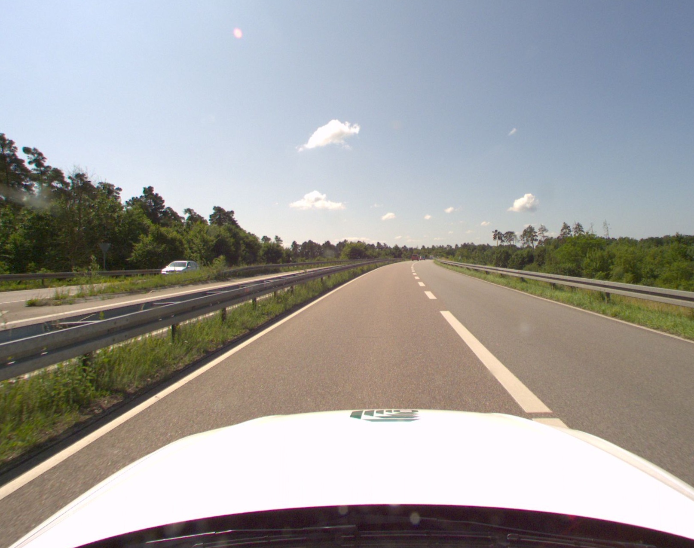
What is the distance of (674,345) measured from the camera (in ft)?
21.4

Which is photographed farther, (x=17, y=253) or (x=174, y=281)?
(x=17, y=253)

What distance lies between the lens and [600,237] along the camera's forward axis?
75.7m

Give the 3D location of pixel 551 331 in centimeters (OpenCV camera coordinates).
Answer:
(406, 111, 799)

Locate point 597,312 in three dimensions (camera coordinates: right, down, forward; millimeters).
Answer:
(6514, 966, 10374)

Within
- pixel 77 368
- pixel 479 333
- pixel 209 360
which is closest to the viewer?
pixel 77 368

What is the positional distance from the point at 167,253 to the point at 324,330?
4309 cm

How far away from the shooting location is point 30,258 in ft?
149

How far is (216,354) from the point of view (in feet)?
22.0

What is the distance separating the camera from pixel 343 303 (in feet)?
43.5

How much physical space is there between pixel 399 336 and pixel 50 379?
521cm

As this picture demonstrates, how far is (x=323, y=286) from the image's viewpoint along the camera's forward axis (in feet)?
58.9

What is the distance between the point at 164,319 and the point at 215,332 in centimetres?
180

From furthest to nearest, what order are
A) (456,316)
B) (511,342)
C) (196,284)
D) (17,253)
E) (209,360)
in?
(17,253)
(196,284)
(456,316)
(511,342)
(209,360)

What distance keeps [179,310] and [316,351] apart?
7.13 feet

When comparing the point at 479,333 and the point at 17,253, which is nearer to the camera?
the point at 479,333

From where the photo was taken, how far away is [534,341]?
277 inches

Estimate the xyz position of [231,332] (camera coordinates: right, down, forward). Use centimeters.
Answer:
(-217, 109, 828)

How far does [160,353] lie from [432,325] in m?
5.24

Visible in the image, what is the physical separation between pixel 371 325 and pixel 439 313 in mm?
2460

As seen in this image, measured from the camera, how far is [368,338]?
7651 millimetres

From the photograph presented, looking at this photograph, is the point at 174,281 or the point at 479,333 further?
the point at 174,281

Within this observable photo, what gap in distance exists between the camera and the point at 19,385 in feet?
13.8
